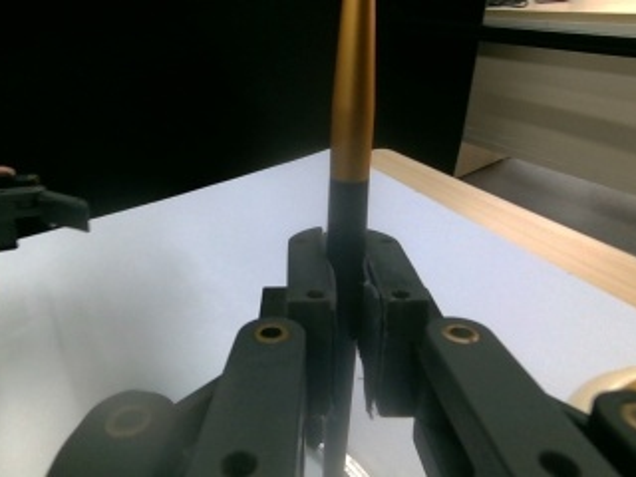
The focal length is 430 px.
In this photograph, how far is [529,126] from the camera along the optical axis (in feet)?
5.008

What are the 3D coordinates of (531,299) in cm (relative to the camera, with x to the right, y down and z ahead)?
(17.9, 5.1, 36.8)

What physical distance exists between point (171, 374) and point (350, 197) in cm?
28.4

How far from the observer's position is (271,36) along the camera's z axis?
881mm

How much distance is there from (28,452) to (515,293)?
0.384m

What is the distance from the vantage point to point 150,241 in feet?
1.575

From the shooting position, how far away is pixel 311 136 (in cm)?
103.9

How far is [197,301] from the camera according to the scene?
38.9cm

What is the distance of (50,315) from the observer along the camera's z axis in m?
0.382

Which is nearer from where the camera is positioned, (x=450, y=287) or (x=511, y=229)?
(x=450, y=287)

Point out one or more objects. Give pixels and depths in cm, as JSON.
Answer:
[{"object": "thin upright handle", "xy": [352, 110], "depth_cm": 7.9}]

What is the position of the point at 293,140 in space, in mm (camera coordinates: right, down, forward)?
(-59, -231, 1012)

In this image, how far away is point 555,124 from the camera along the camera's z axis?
1450 millimetres

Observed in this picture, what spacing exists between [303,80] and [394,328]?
3.163ft

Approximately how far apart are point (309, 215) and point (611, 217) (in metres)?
1.554

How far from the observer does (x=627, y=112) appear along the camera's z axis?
4.159 ft

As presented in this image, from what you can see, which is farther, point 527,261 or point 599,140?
point 599,140

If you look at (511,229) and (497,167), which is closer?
(511,229)
